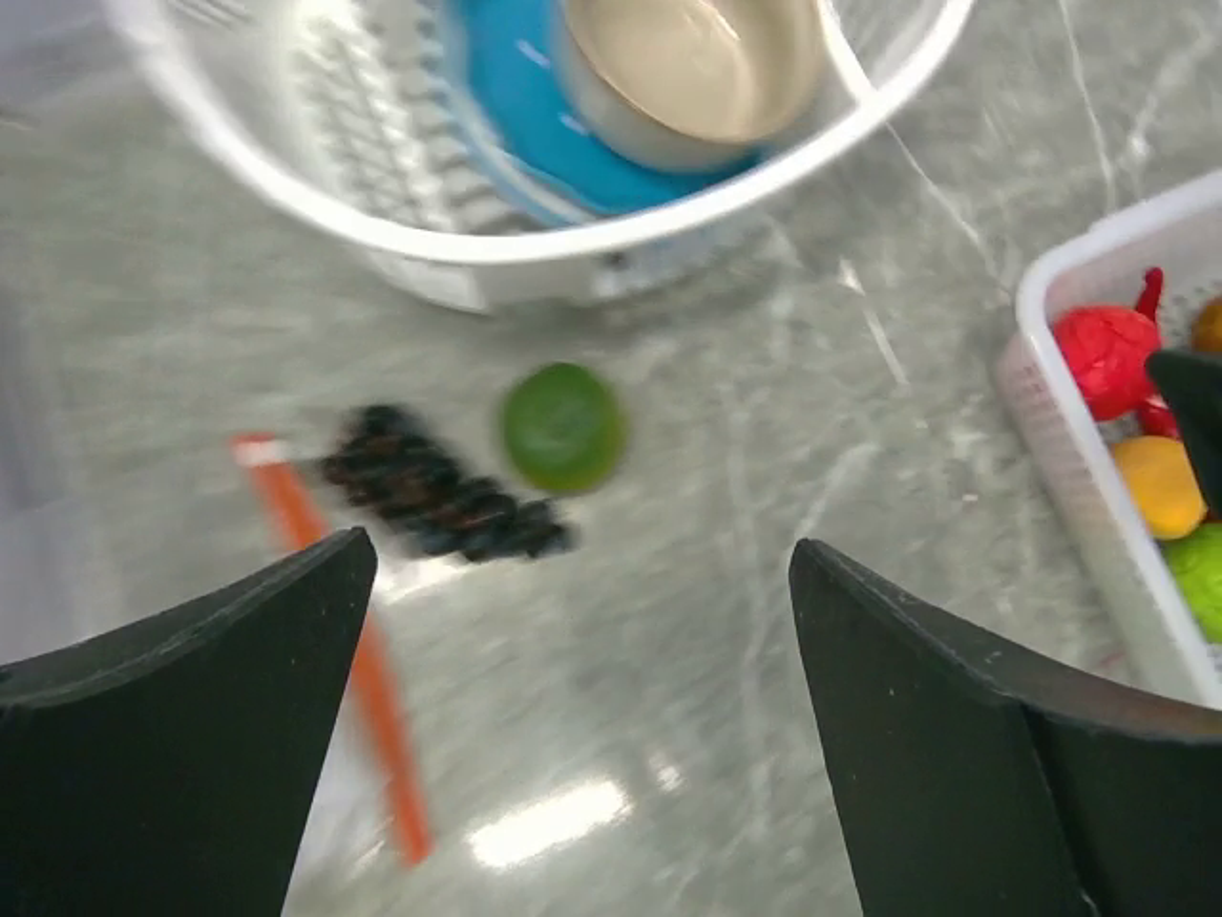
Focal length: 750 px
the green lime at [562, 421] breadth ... 6.6 centimetres.
